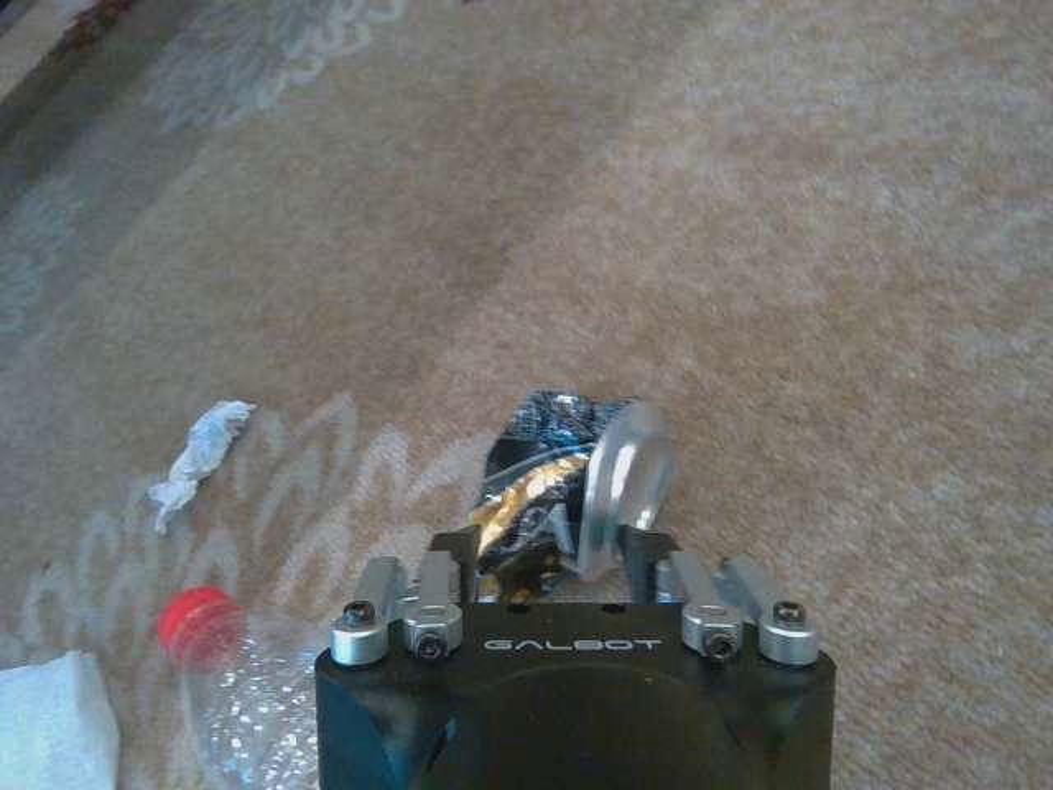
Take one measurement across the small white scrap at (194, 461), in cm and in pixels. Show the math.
Real size ≈ 7.5 cm
Edges: (158, 517), (235, 400)
Size in pixels = √((235 - 158)² + (517 - 400)²) = 140 px
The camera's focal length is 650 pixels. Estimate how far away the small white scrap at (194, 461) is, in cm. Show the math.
Distance = focal length × real size / size in pixels = 650 × 7.5 / 140 = 34.8 cm
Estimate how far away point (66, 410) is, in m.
0.481
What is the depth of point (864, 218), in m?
0.274
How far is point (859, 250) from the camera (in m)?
0.267
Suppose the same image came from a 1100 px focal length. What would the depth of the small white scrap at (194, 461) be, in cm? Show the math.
Distance = focal length × real size / size in pixels = 1100 × 7.5 / 140 = 58.9 cm
